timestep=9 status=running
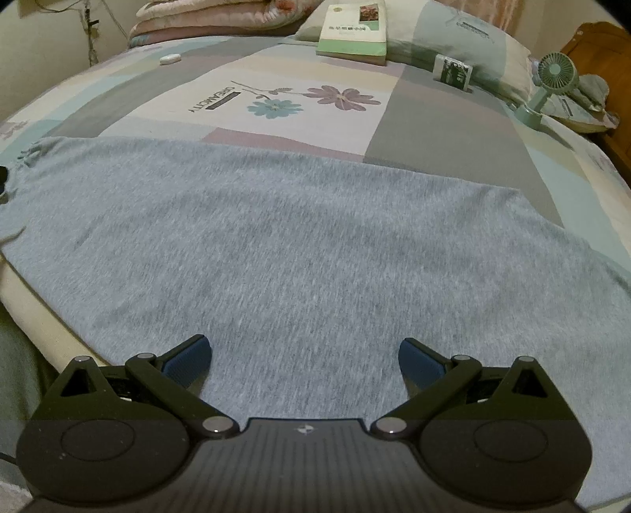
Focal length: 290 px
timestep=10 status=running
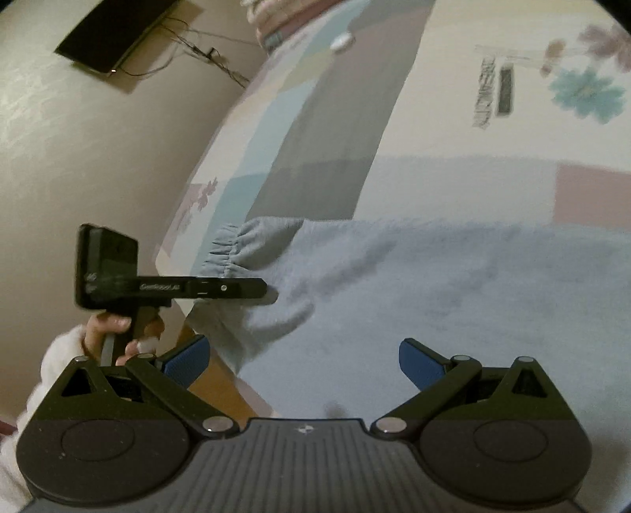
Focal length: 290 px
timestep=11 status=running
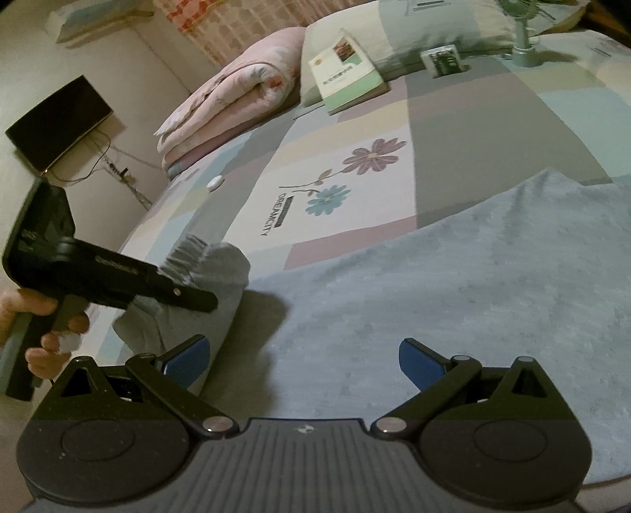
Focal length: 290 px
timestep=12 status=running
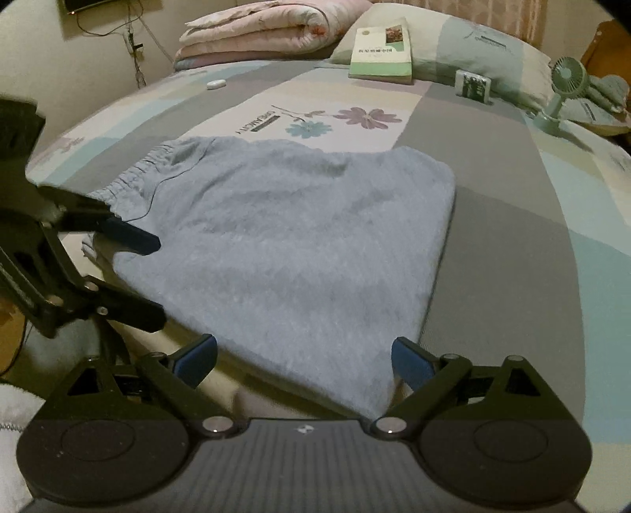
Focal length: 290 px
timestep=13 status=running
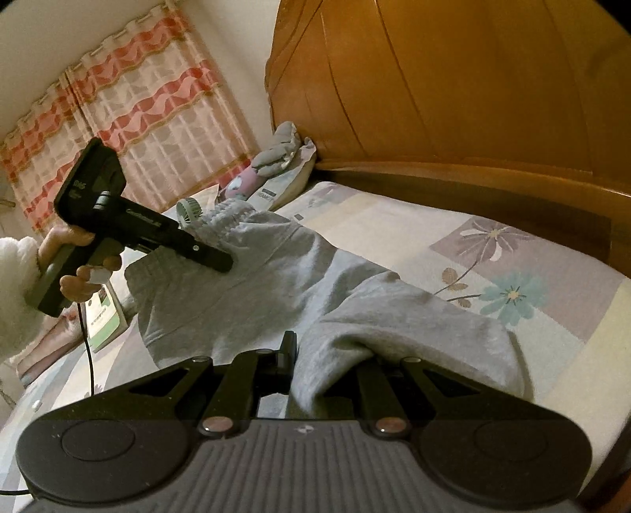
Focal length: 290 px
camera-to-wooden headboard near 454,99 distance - 0.259 m.
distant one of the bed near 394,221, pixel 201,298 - The bed near 394,221.
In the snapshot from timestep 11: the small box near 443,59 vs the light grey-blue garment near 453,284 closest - The light grey-blue garment.
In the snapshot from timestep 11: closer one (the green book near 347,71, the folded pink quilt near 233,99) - The green book.
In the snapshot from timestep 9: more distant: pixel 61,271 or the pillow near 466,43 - The pillow near 466,43.
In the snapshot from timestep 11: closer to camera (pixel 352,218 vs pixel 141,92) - Pixel 352,218.
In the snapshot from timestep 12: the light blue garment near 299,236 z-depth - 0.225 m.
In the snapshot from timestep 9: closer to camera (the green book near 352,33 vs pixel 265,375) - Pixel 265,375.
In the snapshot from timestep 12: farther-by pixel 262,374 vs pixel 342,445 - 0.108 m.
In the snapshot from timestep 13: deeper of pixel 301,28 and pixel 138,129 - Pixel 138,129.
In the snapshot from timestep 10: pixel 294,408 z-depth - 0.233 m.
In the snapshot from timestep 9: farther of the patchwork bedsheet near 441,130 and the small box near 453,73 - The small box.
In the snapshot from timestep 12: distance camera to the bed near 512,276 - 0.203 m.
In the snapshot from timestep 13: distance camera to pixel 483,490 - 0.033 m.
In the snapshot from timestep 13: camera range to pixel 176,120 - 2.080 m.
